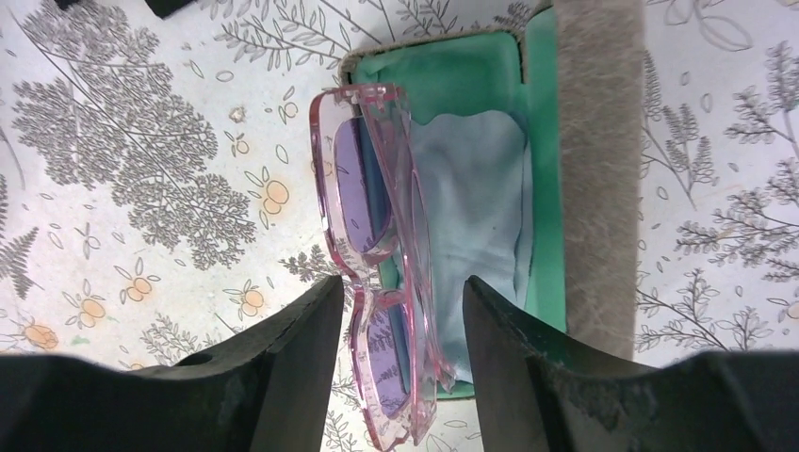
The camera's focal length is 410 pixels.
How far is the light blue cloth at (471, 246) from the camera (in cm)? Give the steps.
Real size ≈ 4.0 cm
Edges: (431, 252), (532, 237)
Size in pixels = √((532 - 431)² + (252 - 237)²) = 102 px
Depth = focal length × real size / size in pixels = 410 × 4.0 / 102 = 16.1 cm
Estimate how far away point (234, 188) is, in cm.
18.6
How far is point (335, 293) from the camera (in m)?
0.134
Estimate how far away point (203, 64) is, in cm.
16.7
